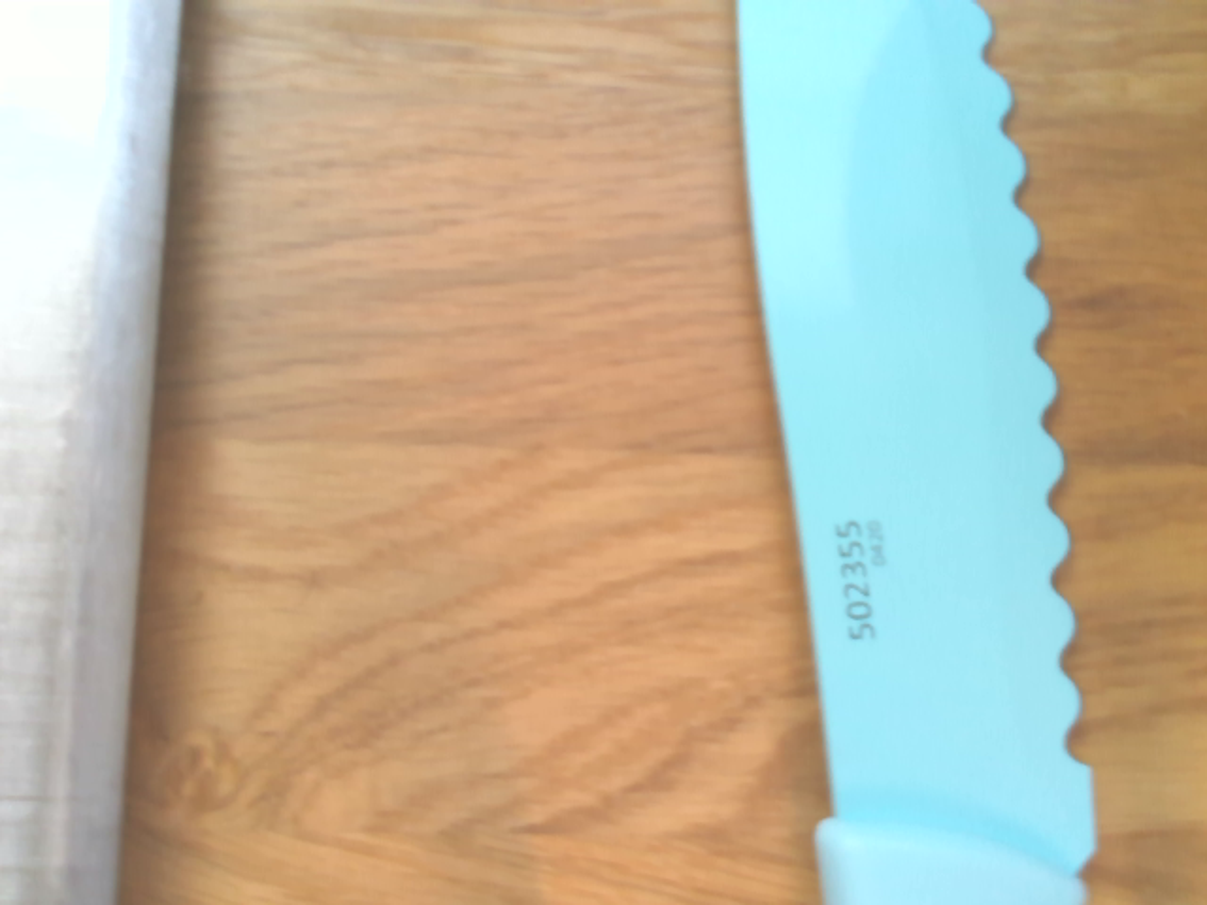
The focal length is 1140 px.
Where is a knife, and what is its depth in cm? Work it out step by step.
Position in the image: (894, 240)
Opposite edges: (789, 464), (1051, 437)
Apparent size = √((1051 − 789)² + (464 − 437)²) = 263 px
Actual size ≈ 3.6 cm
Depth = focal length × actual size / apparent size = 1140 × 3.6 / 263 = 15.6 cm
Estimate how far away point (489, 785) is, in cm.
15.3
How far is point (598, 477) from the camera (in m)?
0.157
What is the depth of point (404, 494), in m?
0.156
